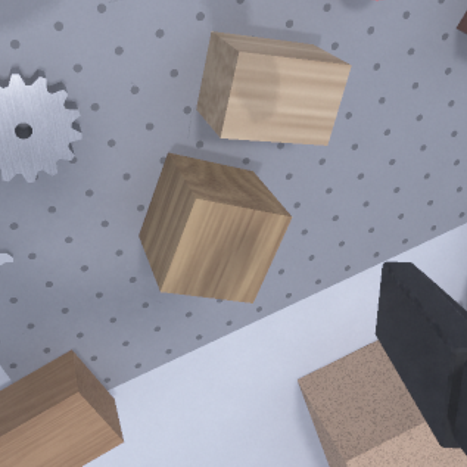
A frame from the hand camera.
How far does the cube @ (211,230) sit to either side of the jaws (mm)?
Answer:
right: 15
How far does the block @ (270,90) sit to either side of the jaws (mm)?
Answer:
right: 36
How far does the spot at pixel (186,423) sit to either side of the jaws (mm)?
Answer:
right: 3
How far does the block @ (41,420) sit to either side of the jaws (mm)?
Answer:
left: 60
